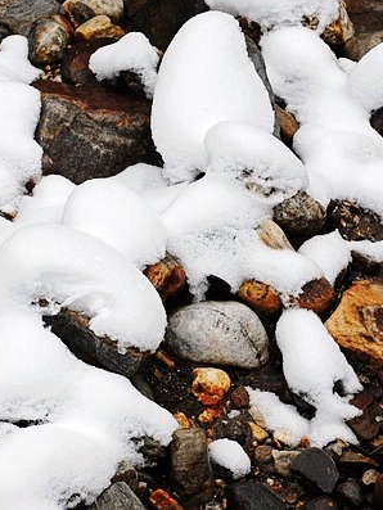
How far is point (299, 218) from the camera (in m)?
4.152
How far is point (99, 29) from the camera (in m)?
5.293
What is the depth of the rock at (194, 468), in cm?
326.2
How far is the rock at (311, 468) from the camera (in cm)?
337.7
